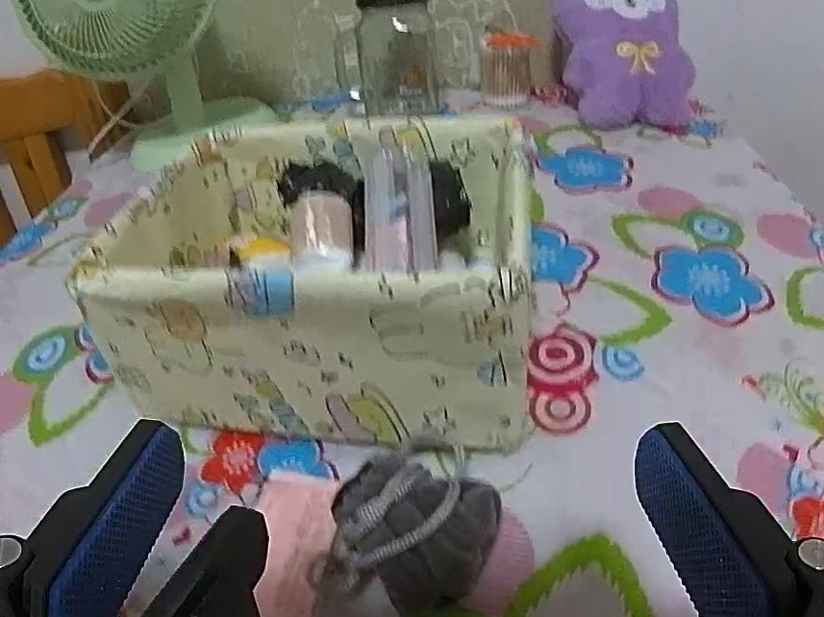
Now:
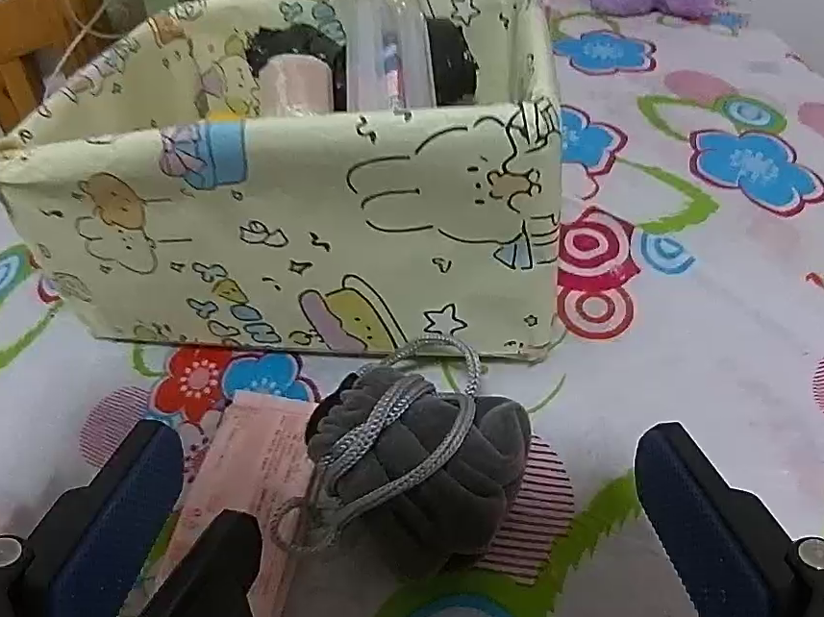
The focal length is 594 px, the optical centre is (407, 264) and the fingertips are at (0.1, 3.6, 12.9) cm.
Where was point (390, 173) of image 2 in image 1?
[402, 319]
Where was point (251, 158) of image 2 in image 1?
[297, 300]
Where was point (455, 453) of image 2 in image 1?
[445, 520]
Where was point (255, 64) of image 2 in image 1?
[286, 196]
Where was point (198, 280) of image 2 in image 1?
[245, 381]
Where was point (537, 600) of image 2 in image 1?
out of view
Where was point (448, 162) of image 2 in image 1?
[444, 313]
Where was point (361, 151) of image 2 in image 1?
[381, 302]
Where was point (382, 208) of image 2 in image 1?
[394, 340]
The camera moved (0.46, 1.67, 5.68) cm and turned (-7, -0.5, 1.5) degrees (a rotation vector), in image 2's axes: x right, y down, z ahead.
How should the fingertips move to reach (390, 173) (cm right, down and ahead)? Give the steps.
Match in image 1: (402, 319)
Lens distortion: small
Corrected for the turn = (402, 319) rotated by (7, 0.5, -1.5) degrees = (408, 246)
Disparity in y = 246 - 173 = 73 px
Pixels from centre = 246 - 264 = -18 px
Depth = (focal length * move down - pixels from centre * move ahead) / disparity = (594 * 1.67 - (-18) * 5.68) / 73 = (991.98 - (-102.24)) / 73 = 1094.22 / 73 = 15.0 cm
Right of the camera = (x - centre x) * depth / focal length = (390 - 407) * 15.0 / 594 = -0.4 cm
Down from the camera = (y - centre y) * depth / focal length = (173 - 264) * 15.0 / 594 = -2.3 cm
Offset = (right, down, depth) - fingertips = (-0.4, -2.3, 15.0) - (0.1, 3.6, 12.9) = (-0.5, -5.9, 2.1) cm
Would closing now pinch that exact spot? no
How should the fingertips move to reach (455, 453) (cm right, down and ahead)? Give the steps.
Match in image 1: (445, 520)
Lens distortion: too large to triangulate
Depth by eye: about 14.0 cm
Right of the camera: about 1.2 cm
Down from the camera: about 4.6 cm
Offset = (right, down, depth) - fingertips = (1.2, 4.6, 14.0) - (0.1, 3.6, 12.9) = (1.1, 1.0, 1.1) cm
Would closing now pinch that exact spot? maybe
